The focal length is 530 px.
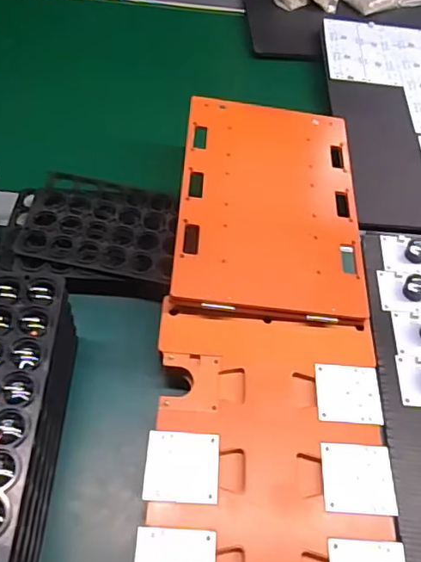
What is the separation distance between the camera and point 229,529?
340 millimetres

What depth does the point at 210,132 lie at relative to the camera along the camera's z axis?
0.50 metres

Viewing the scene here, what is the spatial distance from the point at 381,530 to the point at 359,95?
1.613 feet

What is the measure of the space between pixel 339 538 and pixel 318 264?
0.20 meters

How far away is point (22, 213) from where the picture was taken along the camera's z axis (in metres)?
0.49

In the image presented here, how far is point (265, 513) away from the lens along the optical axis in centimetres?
34.8

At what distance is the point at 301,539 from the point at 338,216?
0.856 ft

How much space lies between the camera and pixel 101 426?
0.41m

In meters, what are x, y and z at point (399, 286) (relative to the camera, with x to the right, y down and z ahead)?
(0.175, 0.005, 0.487)

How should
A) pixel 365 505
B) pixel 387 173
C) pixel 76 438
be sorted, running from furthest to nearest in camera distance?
1. pixel 387 173
2. pixel 76 438
3. pixel 365 505

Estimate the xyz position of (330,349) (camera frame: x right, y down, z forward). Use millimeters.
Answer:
(94, 54, 416)

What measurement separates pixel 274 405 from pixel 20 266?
24.2 centimetres

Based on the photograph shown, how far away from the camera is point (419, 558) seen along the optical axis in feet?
1.20

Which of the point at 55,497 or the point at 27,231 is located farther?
the point at 27,231

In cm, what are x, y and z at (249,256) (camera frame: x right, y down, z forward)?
(3.2, -2.1, 43.6)

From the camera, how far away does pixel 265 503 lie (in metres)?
0.35

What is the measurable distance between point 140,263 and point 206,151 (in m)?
0.13

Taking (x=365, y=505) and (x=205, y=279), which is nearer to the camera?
(x=365, y=505)

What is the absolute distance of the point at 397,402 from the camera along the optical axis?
16.74 inches

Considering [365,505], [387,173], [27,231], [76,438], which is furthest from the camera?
[387,173]

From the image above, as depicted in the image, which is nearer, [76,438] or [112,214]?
[76,438]

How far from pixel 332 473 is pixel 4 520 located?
205 millimetres

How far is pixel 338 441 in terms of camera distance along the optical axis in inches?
14.82
